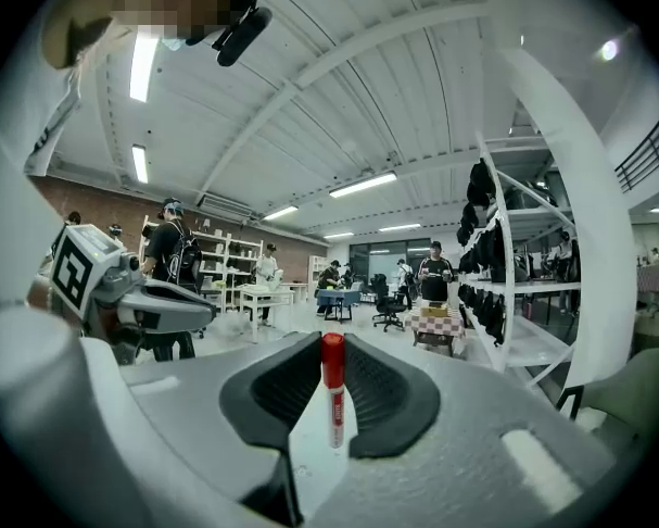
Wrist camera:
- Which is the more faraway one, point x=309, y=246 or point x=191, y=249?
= point x=309, y=246
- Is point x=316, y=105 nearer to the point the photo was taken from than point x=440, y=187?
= Yes
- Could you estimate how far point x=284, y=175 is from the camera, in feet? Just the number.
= 9.0
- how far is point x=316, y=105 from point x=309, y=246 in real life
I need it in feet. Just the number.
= 14.8
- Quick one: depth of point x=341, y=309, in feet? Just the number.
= 11.9
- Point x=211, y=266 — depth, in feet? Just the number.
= 11.5
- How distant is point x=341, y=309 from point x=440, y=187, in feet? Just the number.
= 10.9
